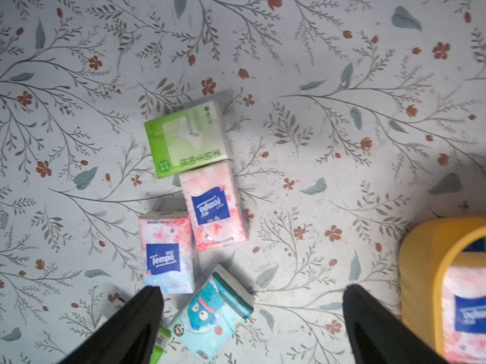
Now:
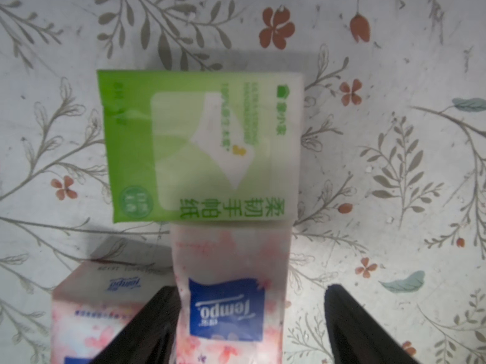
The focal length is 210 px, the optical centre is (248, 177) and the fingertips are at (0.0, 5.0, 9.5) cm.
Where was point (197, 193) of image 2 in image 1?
[185, 155]
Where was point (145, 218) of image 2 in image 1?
[169, 172]
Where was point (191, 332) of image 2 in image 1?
[198, 223]
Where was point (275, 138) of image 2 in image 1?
[209, 126]
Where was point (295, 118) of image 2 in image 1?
[214, 116]
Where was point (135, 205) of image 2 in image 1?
[164, 167]
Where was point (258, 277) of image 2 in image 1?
[219, 185]
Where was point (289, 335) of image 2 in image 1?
[259, 235]
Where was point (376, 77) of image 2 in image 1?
[258, 90]
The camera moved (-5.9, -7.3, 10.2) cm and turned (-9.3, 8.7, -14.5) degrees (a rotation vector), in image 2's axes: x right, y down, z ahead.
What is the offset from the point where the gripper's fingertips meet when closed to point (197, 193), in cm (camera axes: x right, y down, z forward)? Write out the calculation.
Match in image 1: (185, 155)
Lens distortion: small
With the camera's turn undone = (185, 155) rotated by (9.3, -8.7, 14.5) degrees = (158, 96)
Shift in y = 96 − 193 = -97 px
Pixels from centre = 96 − 177 = -81 px
Depth = (focal length × move down − pixels from centre × move ahead) ÷ shift = (210 × (-7.3) − (-81) × 10.2) ÷ (-97) = (-1533 − (-826.2)) ÷ (-97) = -706.8 ÷ (-97) = 7.3 cm
Right of the camera = (x − centre x) × depth ÷ focal length = (197 − 248) × 7.3 ÷ 210 = -1.8 cm
Down from the camera = (y − centre y) × depth ÷ focal length = (193 − 177) × 7.3 ÷ 210 = 0.6 cm
Offset = (right, down, depth) − fingertips = (-1.8, 0.6, 7.3) − (0.0, 5.0, 9.5) = (-1.8, -4.4, -2.2) cm
Between the fingers? no
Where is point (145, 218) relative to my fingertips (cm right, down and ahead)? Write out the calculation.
Match in image 1: (169, 172)
Lens distortion: small
With the camera's turn undone = (169, 172) rotated by (9.3, -8.7, 14.5) degrees = (136, 110)
Shift in y = 110 − 218 = -108 px
Pixels from centre = 110 − 177 = -67 px
Depth = (focal length × move down − pixels from centre × move ahead) ÷ shift = (210 × (-7.3) − (-67) × 10.2) ÷ (-108) = (-1533 − (-683.4)) ÷ (-108) = -849.6 ÷ (-108) = 7.9 cm
Right of the camera = (x − centre x) × depth ÷ focal length = (145 − 248) × 7.9 ÷ 210 = -3.9 cm
Down from the camera = (y − centre y) × depth ÷ focal length = (218 − 177) × 7.9 ÷ 210 = 1.5 cm
Offset = (right, down, depth) − fingertips = (-3.9, 1.5, 7.9) − (0.0, 5.0, 9.5) = (-3.9, -3.5, -1.6) cm
Between the fingers? no
